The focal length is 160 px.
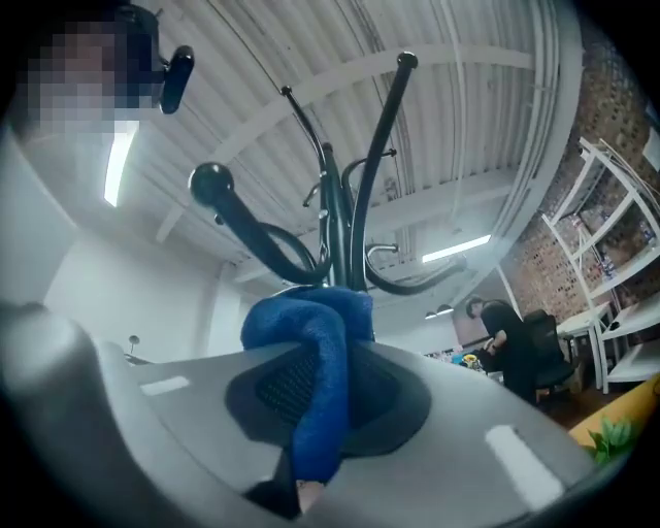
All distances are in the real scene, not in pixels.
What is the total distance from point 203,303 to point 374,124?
3.62 meters

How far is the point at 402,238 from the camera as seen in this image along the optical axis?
2.68 m

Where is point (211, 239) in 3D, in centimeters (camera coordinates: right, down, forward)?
(-211.5, -37.7, 229.7)

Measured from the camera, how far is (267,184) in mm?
1650

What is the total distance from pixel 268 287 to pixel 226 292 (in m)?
1.19

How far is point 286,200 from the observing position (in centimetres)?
188.9

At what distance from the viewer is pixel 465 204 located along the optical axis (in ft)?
5.22

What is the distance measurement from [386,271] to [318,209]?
2.34m

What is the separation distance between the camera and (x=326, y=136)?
1.26 meters

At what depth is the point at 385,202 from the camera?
2003mm

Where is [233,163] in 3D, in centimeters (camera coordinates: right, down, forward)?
(-108.9, -107.1, 136.1)

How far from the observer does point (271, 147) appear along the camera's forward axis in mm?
1299

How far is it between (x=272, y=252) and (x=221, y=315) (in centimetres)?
330.5

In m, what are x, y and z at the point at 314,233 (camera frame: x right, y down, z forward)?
(-0.296, -0.427, 2.349)

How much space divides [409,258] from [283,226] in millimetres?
2709

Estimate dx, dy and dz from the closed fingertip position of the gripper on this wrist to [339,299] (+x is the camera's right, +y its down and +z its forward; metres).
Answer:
(0.012, -0.025, 0.003)

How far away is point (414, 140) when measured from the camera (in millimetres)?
1278

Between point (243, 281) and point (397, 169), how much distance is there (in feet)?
10.53

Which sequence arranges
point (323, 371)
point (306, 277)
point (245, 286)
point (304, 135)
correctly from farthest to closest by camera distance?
point (245, 286) → point (304, 135) → point (306, 277) → point (323, 371)

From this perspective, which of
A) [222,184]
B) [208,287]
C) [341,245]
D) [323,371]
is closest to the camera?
[222,184]

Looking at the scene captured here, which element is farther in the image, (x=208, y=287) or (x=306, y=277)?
(x=208, y=287)

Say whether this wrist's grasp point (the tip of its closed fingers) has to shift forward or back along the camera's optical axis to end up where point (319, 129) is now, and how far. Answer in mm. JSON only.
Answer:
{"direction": "forward", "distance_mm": 1092}

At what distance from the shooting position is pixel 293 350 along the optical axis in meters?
0.08

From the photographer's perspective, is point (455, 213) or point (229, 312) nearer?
point (455, 213)

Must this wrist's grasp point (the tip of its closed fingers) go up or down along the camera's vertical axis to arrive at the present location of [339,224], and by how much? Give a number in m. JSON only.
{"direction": "up", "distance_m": 0.093}

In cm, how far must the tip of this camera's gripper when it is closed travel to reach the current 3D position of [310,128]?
33.1

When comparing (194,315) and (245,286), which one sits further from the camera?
(245,286)
